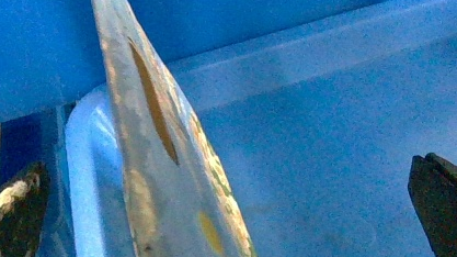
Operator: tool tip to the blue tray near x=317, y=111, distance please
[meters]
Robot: About 0.199 m.
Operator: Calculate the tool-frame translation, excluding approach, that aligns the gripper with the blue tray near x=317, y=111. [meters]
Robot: Right 0.072 m; down 0.095 m.
